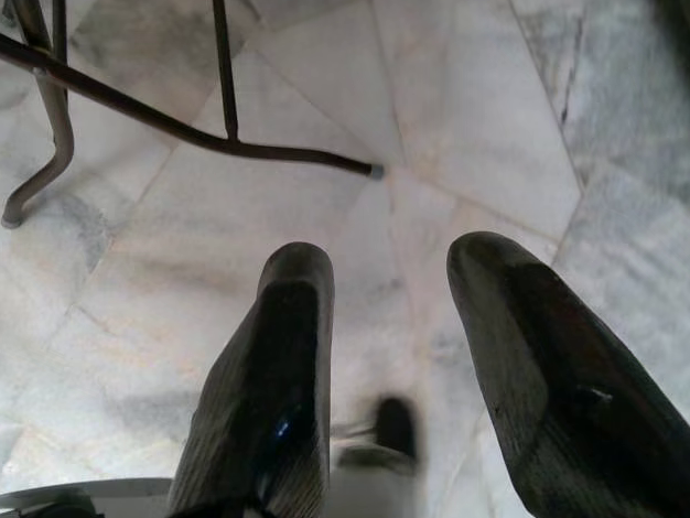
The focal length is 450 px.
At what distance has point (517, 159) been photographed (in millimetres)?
718

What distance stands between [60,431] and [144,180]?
1.366ft

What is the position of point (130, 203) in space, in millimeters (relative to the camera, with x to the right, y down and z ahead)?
(-361, -94, 748)

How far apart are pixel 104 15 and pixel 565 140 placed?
0.882m

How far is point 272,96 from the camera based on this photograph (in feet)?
2.557

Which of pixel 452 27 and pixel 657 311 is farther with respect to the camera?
pixel 452 27

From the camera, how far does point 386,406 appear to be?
2.133 feet

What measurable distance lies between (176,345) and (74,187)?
1.108ft

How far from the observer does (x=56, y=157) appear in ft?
2.012

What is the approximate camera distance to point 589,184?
2.312 ft

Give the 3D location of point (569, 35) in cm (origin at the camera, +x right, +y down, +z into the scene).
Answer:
(38.8, -38.6, 76.2)

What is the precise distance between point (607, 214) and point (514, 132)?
0.195 metres

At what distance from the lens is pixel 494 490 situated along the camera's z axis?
61.9cm

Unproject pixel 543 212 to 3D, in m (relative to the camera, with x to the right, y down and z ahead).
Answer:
(0.314, -0.074, 0.698)

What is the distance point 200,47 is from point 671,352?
93.4 cm

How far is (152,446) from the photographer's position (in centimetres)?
66.3

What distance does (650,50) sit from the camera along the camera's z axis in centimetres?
75.3

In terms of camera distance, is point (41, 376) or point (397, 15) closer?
point (41, 376)

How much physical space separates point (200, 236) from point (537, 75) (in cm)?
62.6

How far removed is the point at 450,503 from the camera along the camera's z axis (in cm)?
62.0
